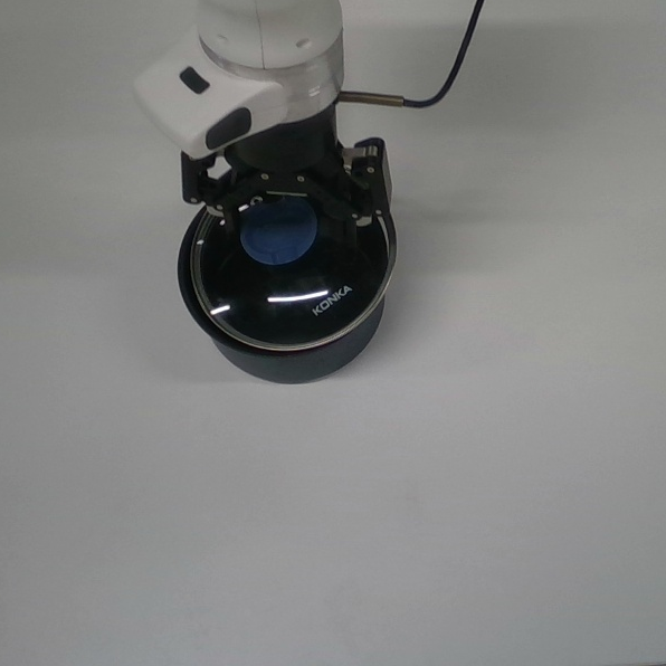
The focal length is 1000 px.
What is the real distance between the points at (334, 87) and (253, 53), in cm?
6.8
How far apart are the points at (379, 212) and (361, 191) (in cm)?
2.4
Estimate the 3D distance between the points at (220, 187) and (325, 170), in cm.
9.2
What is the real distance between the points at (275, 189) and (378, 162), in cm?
8.1
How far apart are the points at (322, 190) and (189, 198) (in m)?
0.102
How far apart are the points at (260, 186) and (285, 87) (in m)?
0.126
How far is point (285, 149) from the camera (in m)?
0.647
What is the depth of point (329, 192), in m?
0.714
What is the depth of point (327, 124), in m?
0.659
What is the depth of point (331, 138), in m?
0.673
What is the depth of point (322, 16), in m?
0.576
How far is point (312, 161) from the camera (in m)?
0.669
